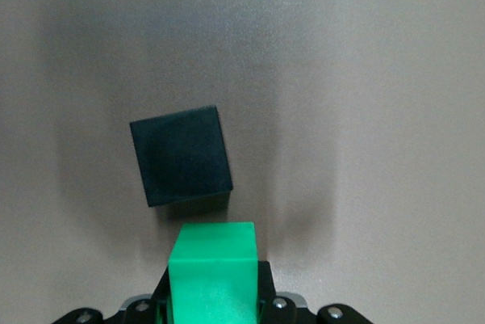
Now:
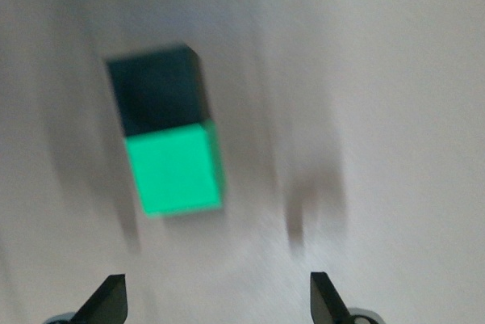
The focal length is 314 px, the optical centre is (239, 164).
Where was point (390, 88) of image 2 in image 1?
[397, 186]
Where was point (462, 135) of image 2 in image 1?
[458, 243]
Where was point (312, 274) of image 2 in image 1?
on the gripper
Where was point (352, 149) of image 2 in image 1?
[352, 239]
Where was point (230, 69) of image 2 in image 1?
[244, 138]
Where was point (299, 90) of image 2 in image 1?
[310, 172]
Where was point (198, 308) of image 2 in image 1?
out of view
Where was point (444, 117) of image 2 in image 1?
[443, 223]
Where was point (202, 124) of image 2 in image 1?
moved
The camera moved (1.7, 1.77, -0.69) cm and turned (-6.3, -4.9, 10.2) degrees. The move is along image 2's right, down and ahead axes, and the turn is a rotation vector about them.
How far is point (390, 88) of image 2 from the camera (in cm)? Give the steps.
Match in image 1: (397, 186)
Lens distortion: small
Corrected for the turn = (397, 186) rotated by (6.3, 4.9, -10.2) degrees = (431, 120)
Disparity in x = 431 − 390 = 41 px
Pixels from centre = 431 − 239 = 192 px
Depth = (focal length × move right − pixels from centre × move ahead) / disparity = (314 × 1.7 − 192 × (-0.69)) / 41 = (533.8 − (-132.48)) / 41 = 666.28 / 41 = 16.3 cm
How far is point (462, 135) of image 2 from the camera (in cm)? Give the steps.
Match in image 1: (458, 243)
Lens distortion: small
Corrected for the turn = (458, 243) rotated by (6.3, 4.9, -10.2) degrees = (505, 167)
Disparity in x = 505 − 462 = 43 px
Pixels from centre = 505 − 239 = 266 px
Depth = (focal length × move right − pixels from centre × move ahead) / disparity = (314 × 1.7 − 266 × (-0.69)) / 43 = (533.8 − (-183.54)) / 43 = 717.34 / 43 = 16.7 cm
